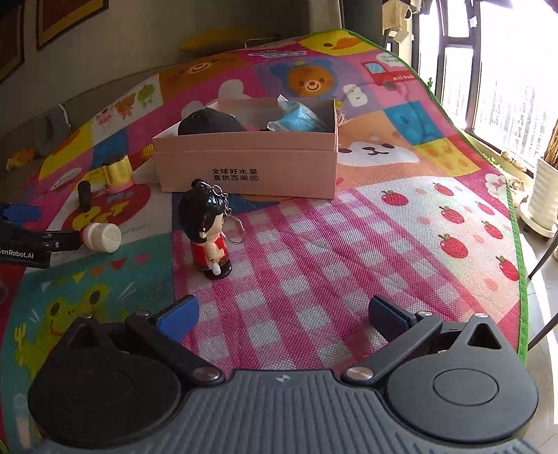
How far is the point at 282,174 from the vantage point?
248 mm

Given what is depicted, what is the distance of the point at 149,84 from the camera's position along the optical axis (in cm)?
46.4

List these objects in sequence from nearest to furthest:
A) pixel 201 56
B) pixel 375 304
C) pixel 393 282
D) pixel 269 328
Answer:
pixel 375 304
pixel 269 328
pixel 393 282
pixel 201 56

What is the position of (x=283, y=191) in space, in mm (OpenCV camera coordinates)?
(0, -43, 259)

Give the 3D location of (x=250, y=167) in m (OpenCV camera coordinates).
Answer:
(-0.033, -0.066, 0.248)

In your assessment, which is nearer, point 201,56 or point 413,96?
point 413,96

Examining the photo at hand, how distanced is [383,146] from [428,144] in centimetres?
10.5

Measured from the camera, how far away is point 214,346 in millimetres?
136

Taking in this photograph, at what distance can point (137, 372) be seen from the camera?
0.164ft

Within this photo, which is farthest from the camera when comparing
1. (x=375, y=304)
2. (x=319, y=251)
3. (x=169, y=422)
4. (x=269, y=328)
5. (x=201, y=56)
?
(x=201, y=56)

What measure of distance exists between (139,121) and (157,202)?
313mm

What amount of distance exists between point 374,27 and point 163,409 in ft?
3.92

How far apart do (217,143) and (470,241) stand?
262 mm

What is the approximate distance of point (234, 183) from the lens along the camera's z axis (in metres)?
0.26

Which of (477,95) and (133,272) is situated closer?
(133,272)

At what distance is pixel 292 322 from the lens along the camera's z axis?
0.488 feet

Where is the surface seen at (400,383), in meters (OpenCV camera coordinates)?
(0.029, 0.037, 0.052)

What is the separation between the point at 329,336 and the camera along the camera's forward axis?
5.49 inches

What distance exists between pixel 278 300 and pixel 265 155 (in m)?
0.14

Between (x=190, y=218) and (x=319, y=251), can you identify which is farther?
(x=319, y=251)

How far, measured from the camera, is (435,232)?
209 mm

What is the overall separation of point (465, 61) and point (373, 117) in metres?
2.67

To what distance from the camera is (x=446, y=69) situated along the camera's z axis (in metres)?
2.15
